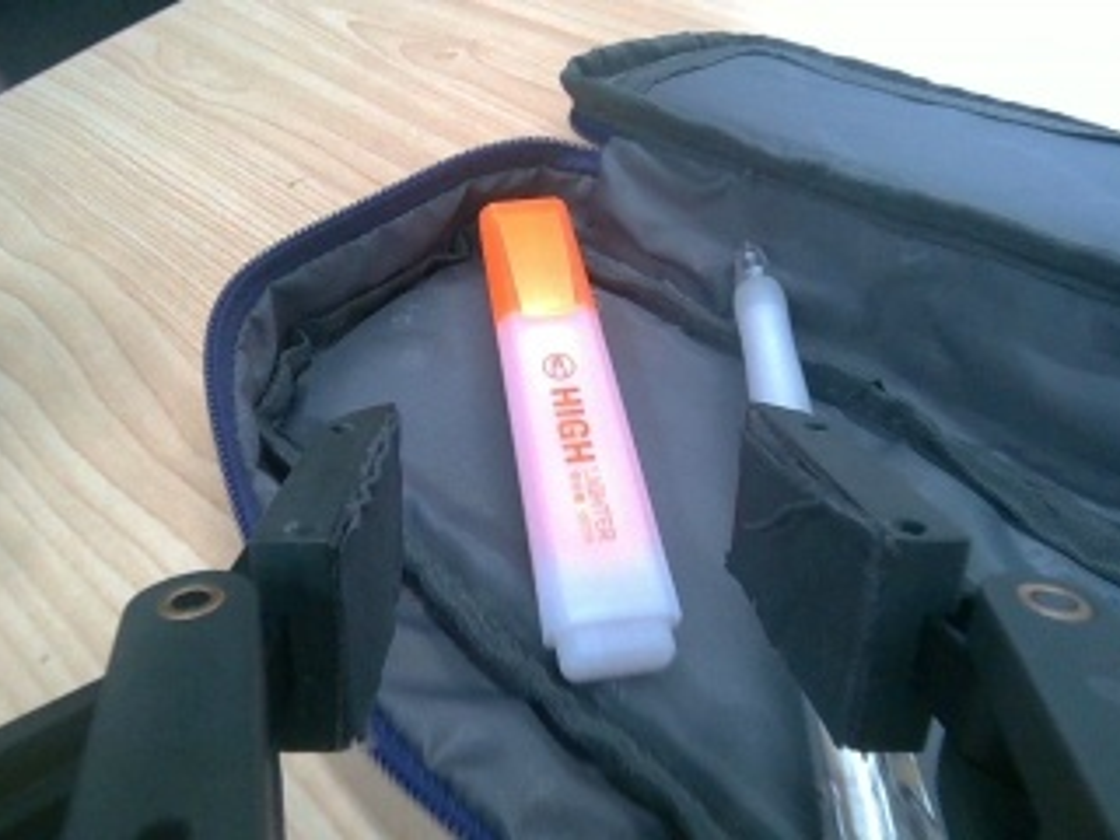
1. How wide must the gripper open to fit around the orange-capped highlighter located at <603, 582>?
~2.3 centimeters.
2. Checking: how far is the pencil case located at <1006, 246> from my camera right now?
~14.9 centimeters.
3. Estimate, in the real 3D scene, the distance from the pencil case located at <1006, 246> to the orange-capped highlighter located at <603, 582>.
~10.3 centimeters.
